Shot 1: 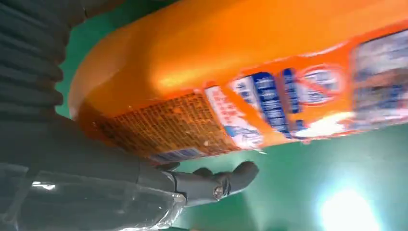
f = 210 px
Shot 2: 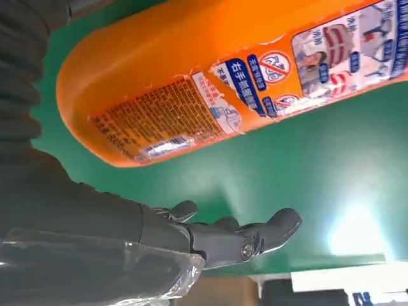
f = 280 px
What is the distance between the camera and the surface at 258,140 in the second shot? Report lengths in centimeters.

Roughly 28.5cm

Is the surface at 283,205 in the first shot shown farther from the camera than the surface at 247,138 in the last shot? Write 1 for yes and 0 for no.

1

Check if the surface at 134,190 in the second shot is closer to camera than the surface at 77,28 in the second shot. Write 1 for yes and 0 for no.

0

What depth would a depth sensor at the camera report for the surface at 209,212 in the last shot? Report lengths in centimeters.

Roughly 42.2cm

